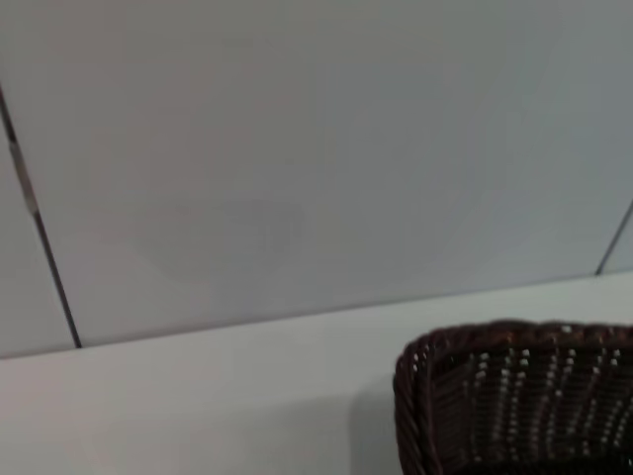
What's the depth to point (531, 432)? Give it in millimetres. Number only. 439
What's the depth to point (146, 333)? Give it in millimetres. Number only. 514
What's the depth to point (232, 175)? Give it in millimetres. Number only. 421
